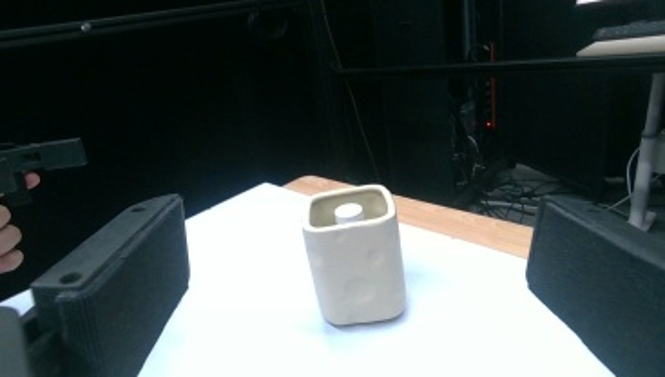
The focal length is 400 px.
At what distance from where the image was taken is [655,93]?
4.359ft

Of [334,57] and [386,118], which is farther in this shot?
[386,118]

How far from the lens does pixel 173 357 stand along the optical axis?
1.182 ft

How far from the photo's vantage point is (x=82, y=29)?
3.255 ft

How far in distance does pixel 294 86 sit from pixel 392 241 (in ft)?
4.25

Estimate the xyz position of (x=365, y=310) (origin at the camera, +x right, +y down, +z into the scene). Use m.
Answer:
(0.029, 0.109, 0.354)

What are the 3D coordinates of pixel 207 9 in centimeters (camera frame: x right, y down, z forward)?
(-39.3, -56.1, 121.0)

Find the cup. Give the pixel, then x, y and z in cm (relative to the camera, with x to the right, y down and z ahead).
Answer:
(352, 251), at (1.6, 5.2, 32.8)

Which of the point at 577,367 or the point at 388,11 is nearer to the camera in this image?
the point at 577,367

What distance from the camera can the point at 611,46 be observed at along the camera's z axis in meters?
1.08

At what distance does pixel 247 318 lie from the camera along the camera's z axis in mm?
401

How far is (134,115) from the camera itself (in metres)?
1.12

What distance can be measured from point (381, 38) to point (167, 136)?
0.93 metres

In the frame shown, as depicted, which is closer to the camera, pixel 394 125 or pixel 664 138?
pixel 664 138

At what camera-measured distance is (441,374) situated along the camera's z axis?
305 millimetres

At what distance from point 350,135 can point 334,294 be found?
135.0 centimetres

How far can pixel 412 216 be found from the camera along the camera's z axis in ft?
1.92

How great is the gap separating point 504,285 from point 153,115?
43.09 inches
